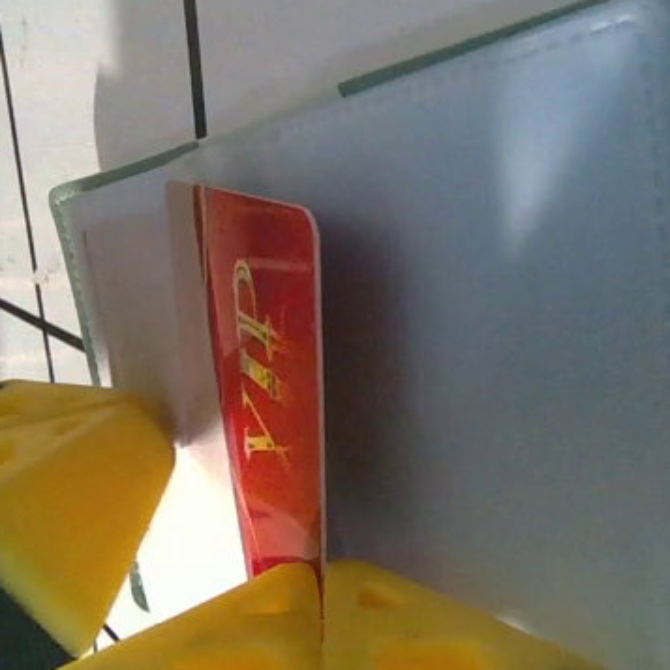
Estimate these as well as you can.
Q1. what correction lines the end effector up with the red VIP card? horizontal and vertical
A1. Left by 0.8 cm, then up by 4.1 cm.

Q2. how far do I still have to push forward to be even with the red VIP card
A2. About 1.9 cm.

